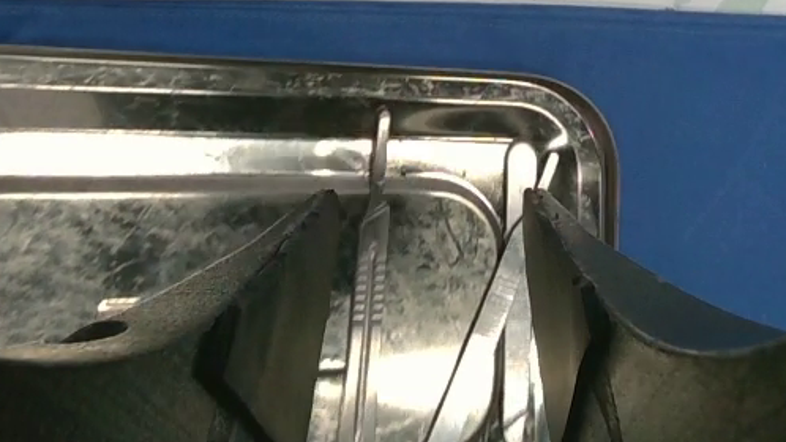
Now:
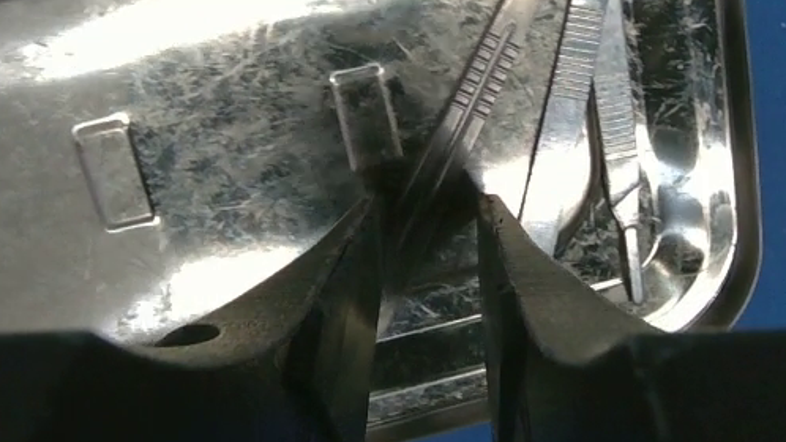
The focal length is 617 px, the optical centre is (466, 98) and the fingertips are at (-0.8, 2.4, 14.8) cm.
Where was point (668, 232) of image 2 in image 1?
out of view
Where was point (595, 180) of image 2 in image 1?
[493, 407]
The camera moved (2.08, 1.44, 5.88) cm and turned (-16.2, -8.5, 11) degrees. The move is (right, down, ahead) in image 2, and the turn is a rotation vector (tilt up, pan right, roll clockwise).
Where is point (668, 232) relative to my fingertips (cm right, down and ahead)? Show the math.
Same point in image 1: out of view, so can't triangulate
Estimated depth: about 16.4 cm
Right of the camera = (x - centre x) * depth / focal length = (668 - 466) * 16.4 / 617 = 5.4 cm
Down from the camera = (y - centre y) * depth / focal length = (232 - 98) * 16.4 / 617 = 3.6 cm
Offset = (right, down, depth) - fingertips = (5.4, 3.6, 16.4) - (-0.8, 2.4, 14.8) = (6.2, 1.2, 1.6) cm
Between the fingers? no
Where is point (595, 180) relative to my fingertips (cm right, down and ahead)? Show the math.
Same point in image 1: (493, 407)
Lens distortion: small
Without the rotation = (493, 407) rotated by (16.2, 8.5, -11) degrees = (618, 198)
Disparity in x = 618 - 595 = 23 px
Pixels from centre = 618 - 466 = 152 px
Depth = (focal length * move right - pixels from centre * move ahead) / disparity = (617 * 2.08 - 152 * 5.88) / 23 = (1283.36 - 893.76) / 23 = 389.6 / 23 = 16.9 cm
Right of the camera = (x - centre x) * depth / focal length = (595 - 466) * 16.9 / 617 = 3.5 cm
Down from the camera = (y - centre y) * depth / focal length = (180 - 98) * 16.9 / 617 = 2.2 cm
Offset = (right, down, depth) - fingertips = (3.5, 2.2, 16.9) - (-0.8, 2.4, 14.8) = (4.3, -0.2, 2.1) cm
Between the fingers? maybe
